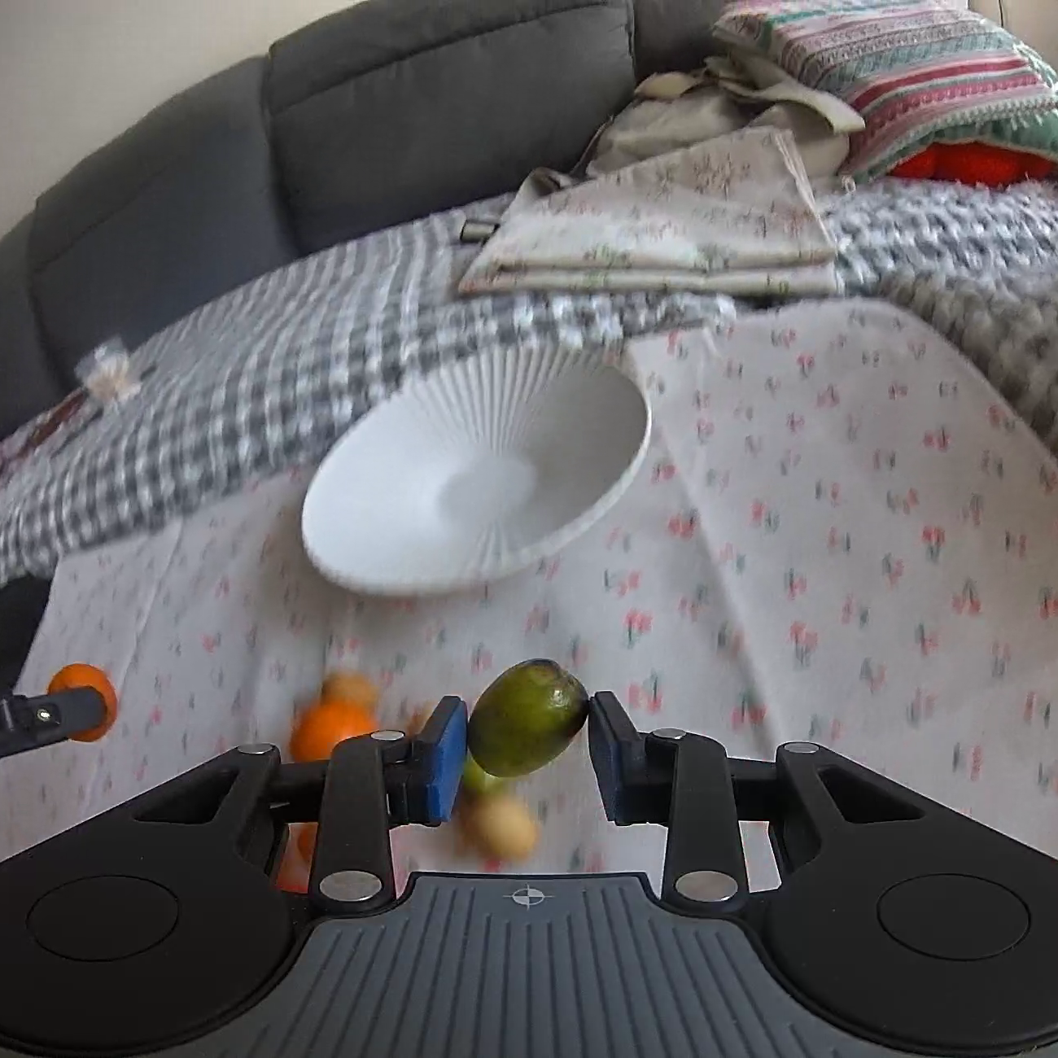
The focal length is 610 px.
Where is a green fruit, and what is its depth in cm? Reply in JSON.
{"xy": [531, 710], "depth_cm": 13.0}
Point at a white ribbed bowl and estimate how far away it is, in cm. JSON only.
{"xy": [495, 461], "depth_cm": 39.3}
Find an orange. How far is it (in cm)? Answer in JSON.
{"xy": [332, 721], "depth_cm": 25.3}
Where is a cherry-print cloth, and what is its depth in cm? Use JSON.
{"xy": [843, 553], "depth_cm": 26.7}
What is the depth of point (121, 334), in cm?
85.6
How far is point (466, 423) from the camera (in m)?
0.409
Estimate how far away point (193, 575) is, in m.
0.422
